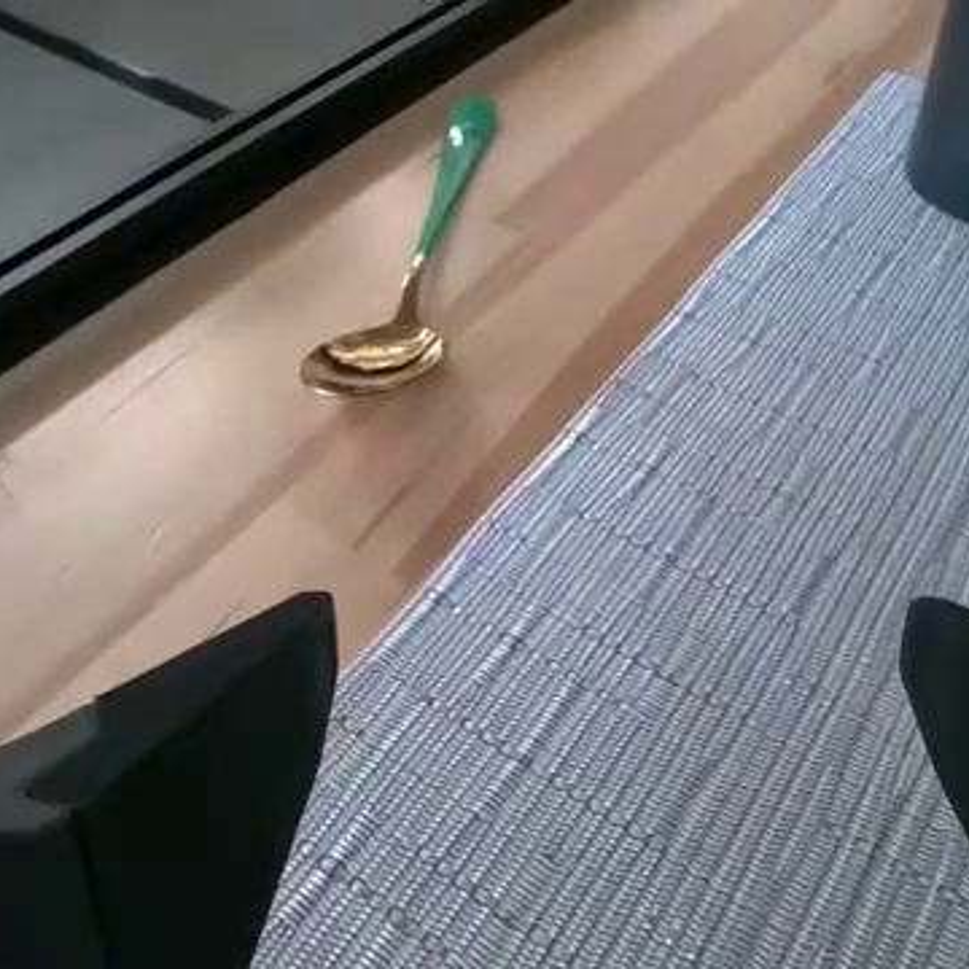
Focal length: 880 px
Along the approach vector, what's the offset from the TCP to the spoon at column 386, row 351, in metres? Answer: 0.132 metres
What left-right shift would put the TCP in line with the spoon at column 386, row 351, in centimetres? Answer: left by 5.6 centimetres
